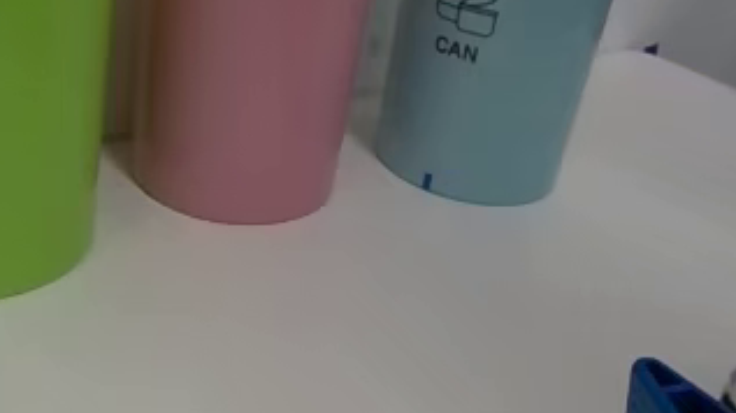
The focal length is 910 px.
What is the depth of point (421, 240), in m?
0.603
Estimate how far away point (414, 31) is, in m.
0.649
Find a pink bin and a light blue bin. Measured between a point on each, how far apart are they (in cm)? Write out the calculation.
Pink bin: at (254, 10), depth ≈ 52.0 cm
Light blue bin: at (500, 17), depth ≈ 59.7 cm
Difference in the image plane ≈ 15.7 cm
Depth difference = 59.7 - 52.0 = 7.7 cm
Distance = √(difference in the image plane² + depth difference²) = √(15.7² + 7.7²) = 17.5 cm
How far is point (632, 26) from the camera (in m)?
1.027
